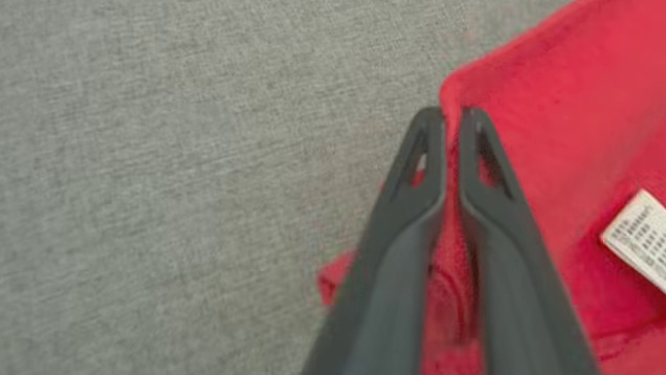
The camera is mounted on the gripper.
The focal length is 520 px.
Which one is farther, camera-wise: pixel [211, 57] or the garment seen at [603, 155]? Reply in plain English. That's pixel [211, 57].
Are the camera and pixel [199, 196] more than 20 centimetres apart? Yes or no? no
Does pixel [172, 106] lie beyond 40 centimetres of the camera? Yes or no? no
Is pixel [170, 290] nearer to the camera than pixel [460, 23], or the other way round? Reply in plain English. It looks like pixel [170, 290] is nearer.
What's the distance from my viewpoint to pixel [215, 214], in cm? Round it. Reply in plain English. Approximately 15 centimetres.
Estimate the distance between the camera and pixel [595, 252]. Use cm. Round it. Reply in plain English. Looks like 15 centimetres.
